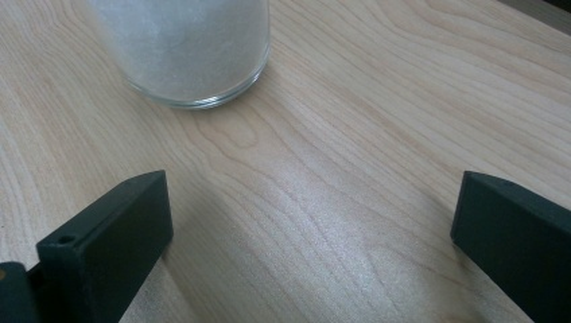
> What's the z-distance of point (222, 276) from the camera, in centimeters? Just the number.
11.8
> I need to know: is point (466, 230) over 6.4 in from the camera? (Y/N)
N.
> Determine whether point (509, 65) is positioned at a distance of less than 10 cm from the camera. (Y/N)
N.
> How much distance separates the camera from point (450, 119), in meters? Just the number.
0.155
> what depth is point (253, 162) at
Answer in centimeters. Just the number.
14.2
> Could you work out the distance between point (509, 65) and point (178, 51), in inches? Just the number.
7.3
